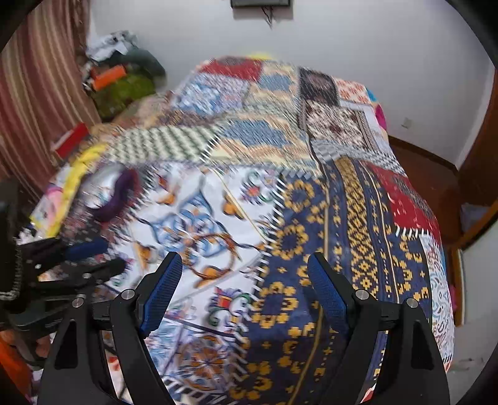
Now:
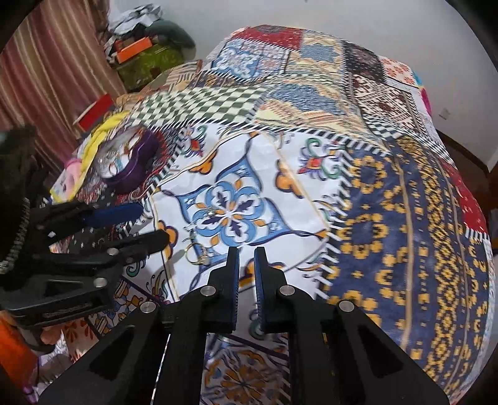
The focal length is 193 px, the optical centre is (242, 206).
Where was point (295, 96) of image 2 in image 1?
[245, 132]
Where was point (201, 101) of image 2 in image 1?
[167, 141]
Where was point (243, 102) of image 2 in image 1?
[201, 142]
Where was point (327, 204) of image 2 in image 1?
[264, 222]
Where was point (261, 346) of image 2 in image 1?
[216, 330]
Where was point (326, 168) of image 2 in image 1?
[262, 195]
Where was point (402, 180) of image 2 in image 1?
[328, 196]
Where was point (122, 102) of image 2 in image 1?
[97, 133]
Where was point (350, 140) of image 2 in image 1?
[284, 169]
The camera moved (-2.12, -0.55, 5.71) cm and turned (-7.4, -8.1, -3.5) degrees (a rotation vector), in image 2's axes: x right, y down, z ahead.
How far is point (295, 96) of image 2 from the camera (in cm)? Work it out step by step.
Same point in image 1: (245, 132)
Lens distortion: too large to triangulate
Depth ≈ 25.2 cm
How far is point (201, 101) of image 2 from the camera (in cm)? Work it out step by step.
Same point in image 1: (167, 141)
Lens distortion: too large to triangulate
Depth ≈ 25.5 cm
